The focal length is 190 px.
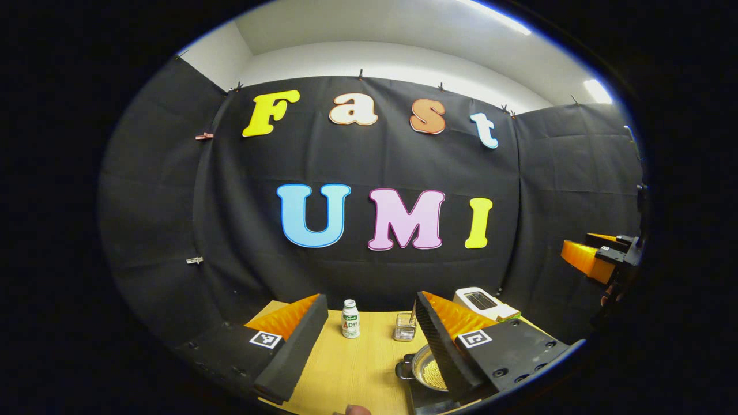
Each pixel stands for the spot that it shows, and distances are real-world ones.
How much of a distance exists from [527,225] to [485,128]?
0.711 m

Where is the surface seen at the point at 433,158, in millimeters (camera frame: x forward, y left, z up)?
(835, -316, 288)

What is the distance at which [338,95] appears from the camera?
2.697 ft

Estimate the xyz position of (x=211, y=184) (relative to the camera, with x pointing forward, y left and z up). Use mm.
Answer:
(692, 822, 157)

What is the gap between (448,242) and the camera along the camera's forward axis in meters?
0.804

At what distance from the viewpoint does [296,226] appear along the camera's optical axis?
2.556 feet

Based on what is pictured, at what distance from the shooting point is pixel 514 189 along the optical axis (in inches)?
33.06

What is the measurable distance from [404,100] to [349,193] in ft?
2.216

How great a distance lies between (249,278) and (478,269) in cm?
118.1

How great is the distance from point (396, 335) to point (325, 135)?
39.75 inches

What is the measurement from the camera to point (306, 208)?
0.794 metres

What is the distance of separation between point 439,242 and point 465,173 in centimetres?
41.6

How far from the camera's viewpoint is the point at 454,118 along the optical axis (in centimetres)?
85.1

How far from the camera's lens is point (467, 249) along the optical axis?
80.9 centimetres

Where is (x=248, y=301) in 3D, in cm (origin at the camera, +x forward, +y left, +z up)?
(70.4, 63.5, -54.1)

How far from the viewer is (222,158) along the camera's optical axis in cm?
70.6

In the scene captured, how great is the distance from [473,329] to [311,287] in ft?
2.795

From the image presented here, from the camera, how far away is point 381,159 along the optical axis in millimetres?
826
